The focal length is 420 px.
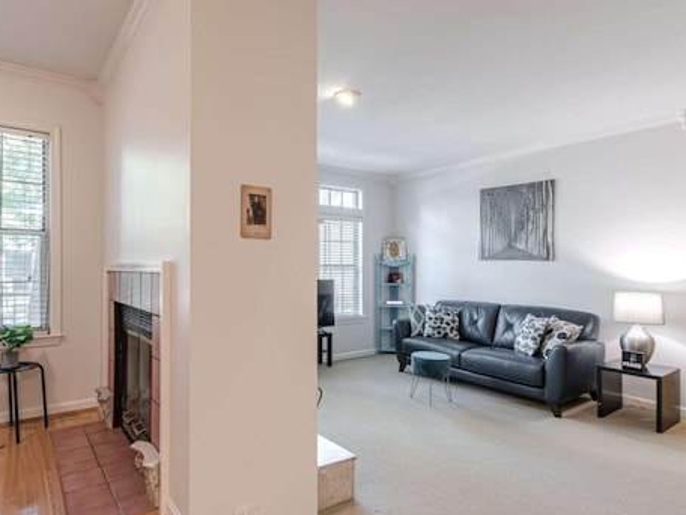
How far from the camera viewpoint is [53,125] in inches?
124

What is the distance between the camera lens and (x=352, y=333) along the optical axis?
6219 mm

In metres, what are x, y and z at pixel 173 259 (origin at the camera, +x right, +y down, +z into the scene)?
(-0.77, 0.01, 1.81)

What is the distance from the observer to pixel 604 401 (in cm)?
402

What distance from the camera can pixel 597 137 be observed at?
15.4ft

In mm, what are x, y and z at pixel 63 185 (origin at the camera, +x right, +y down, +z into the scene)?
(-2266, -578, 3184)

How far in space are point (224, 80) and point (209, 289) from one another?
2.89 feet

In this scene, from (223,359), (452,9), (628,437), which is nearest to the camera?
(223,359)

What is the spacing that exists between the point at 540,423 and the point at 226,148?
353cm

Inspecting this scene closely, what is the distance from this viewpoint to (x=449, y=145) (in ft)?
16.8

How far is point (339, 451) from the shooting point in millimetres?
2487

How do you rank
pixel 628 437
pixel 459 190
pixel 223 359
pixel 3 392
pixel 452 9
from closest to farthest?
pixel 223 359, pixel 452 9, pixel 3 392, pixel 628 437, pixel 459 190

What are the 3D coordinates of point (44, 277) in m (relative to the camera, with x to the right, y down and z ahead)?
(-2.40, 0.16, 3.11)

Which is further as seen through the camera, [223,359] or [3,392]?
[3,392]

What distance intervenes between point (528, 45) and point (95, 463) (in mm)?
3700

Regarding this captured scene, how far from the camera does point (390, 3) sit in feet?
7.60

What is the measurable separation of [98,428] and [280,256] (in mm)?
2091

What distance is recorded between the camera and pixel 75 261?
10.6 feet

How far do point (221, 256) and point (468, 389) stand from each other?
3.82 metres

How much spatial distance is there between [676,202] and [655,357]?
1.46 meters

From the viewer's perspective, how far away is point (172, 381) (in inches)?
70.8

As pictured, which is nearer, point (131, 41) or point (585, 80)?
point (131, 41)
